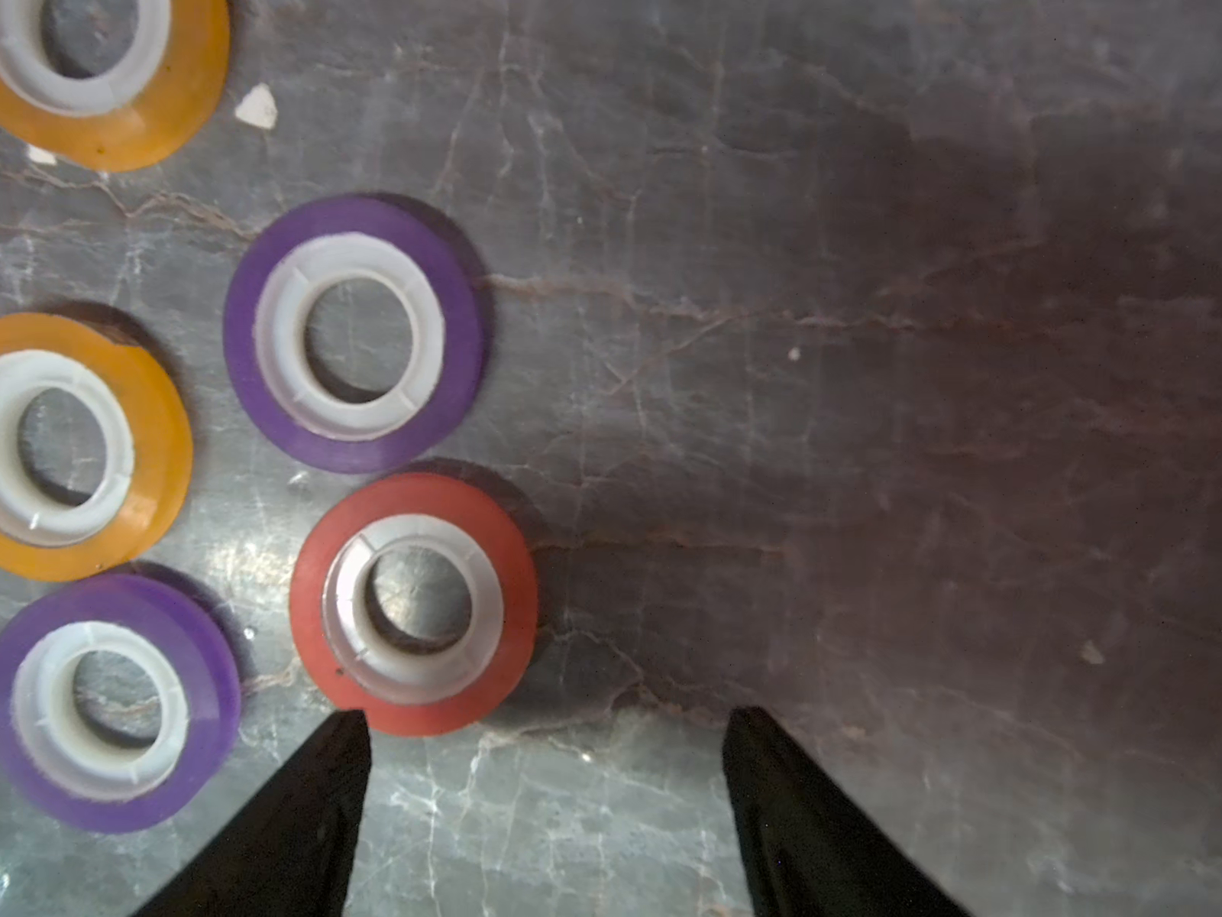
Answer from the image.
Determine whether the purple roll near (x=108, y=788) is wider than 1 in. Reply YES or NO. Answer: YES
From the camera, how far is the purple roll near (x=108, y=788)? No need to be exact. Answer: 12 cm
